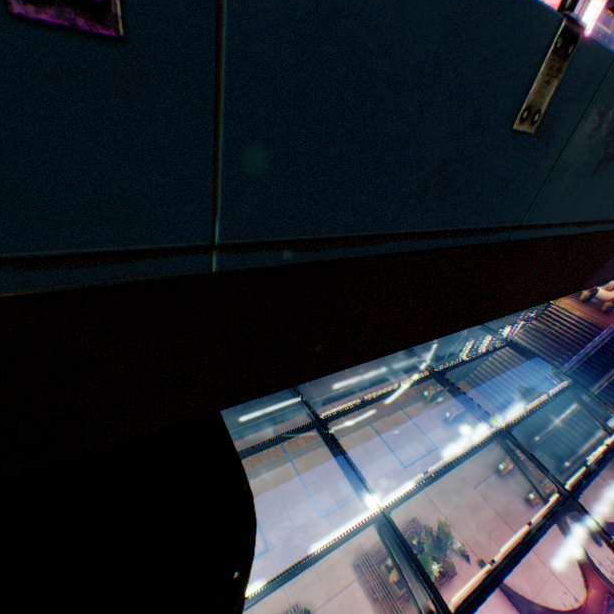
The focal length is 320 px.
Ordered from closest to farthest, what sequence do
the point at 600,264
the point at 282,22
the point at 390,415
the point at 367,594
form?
the point at 282,22 → the point at 600,264 → the point at 367,594 → the point at 390,415

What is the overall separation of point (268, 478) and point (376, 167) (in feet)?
60.7

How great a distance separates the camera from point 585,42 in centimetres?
201

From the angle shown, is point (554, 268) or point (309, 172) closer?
point (309, 172)

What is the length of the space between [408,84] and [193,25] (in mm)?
1008

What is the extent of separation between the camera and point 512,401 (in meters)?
24.5

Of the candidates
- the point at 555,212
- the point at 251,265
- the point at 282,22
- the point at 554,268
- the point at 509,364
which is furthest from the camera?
the point at 509,364

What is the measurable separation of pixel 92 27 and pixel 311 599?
1804cm

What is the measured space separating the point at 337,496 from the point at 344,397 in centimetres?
818

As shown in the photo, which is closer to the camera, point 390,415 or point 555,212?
point 555,212

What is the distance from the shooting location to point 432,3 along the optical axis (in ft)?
4.54

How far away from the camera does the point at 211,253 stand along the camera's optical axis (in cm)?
153

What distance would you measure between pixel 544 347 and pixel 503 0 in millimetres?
30889

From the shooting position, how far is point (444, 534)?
13582mm

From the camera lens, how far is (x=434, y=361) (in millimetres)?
30118

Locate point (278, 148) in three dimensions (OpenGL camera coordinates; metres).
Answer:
(-0.12, 0.69, -1.39)

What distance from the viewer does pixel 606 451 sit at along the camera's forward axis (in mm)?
14019

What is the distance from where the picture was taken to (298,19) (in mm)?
1162

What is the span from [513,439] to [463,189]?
14.7 meters

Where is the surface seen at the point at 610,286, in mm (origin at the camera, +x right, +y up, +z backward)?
(30166, 2032, -31984)

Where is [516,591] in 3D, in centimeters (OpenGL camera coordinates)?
(945, -1282, -1444)

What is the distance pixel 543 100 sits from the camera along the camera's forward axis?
210 cm

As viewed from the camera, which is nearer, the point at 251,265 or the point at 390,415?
the point at 251,265
